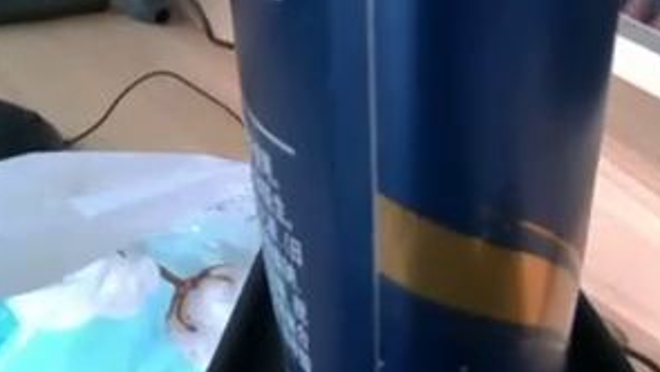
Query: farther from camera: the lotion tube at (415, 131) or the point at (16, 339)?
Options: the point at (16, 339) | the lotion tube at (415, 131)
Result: the point at (16, 339)
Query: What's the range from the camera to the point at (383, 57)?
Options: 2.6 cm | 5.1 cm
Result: 5.1 cm
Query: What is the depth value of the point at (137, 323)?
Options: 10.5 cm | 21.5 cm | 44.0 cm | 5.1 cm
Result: 21.5 cm
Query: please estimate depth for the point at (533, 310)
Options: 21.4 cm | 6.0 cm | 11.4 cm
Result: 6.0 cm
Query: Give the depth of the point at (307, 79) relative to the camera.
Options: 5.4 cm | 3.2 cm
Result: 5.4 cm
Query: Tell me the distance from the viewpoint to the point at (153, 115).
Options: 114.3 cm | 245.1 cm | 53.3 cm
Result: 53.3 cm
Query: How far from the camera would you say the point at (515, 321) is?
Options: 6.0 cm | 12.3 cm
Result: 6.0 cm
